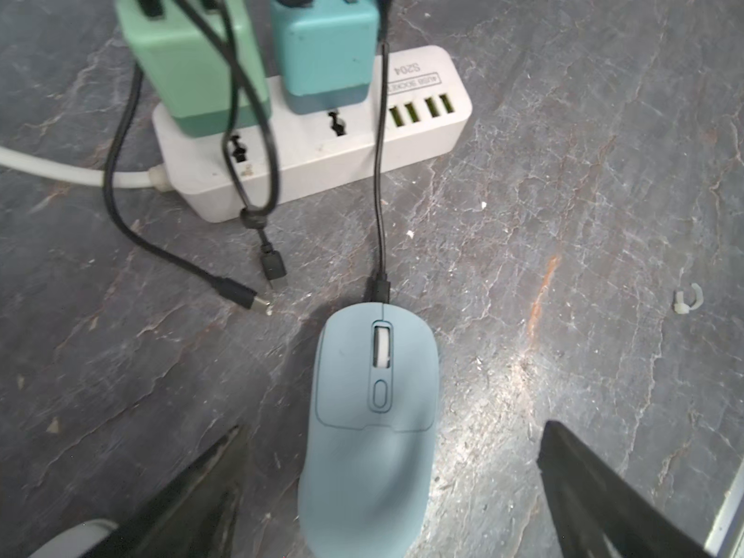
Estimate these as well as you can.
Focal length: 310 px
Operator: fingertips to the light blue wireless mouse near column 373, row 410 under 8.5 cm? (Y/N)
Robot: Y
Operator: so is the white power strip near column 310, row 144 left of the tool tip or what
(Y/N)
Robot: Y
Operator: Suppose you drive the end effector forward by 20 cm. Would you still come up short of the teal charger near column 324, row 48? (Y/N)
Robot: N
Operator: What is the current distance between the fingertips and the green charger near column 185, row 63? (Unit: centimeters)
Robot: 14.1 cm
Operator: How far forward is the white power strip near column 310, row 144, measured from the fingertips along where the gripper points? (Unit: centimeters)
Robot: 10.0 cm
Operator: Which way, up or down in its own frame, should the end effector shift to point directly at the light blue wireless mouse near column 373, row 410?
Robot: Down
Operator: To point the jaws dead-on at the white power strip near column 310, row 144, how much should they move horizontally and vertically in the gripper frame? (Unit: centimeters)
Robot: 4.0 cm left; 7.1 cm up
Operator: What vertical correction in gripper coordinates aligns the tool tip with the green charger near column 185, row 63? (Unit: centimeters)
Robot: 10.0 cm up
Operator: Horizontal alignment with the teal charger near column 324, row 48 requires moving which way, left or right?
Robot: Left
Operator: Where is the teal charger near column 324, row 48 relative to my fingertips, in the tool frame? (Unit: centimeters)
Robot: 2.7 cm left; 10.6 cm up; 8.6 cm forward
